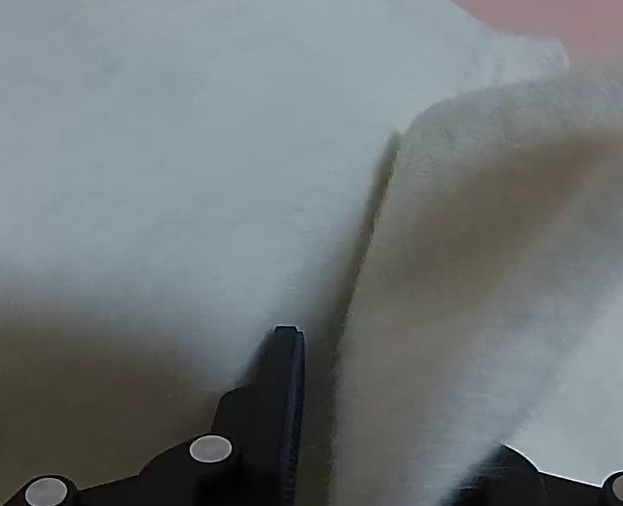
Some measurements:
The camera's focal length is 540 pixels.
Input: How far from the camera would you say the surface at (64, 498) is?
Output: roughly 0.067 metres
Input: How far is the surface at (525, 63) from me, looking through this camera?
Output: roughly 0.218 metres
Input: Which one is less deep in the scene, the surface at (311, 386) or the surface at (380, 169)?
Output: the surface at (311, 386)
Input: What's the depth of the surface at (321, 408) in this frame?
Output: roughly 0.133 metres
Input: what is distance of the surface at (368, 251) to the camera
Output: roughly 0.142 metres
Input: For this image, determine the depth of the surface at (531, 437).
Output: roughly 0.156 metres
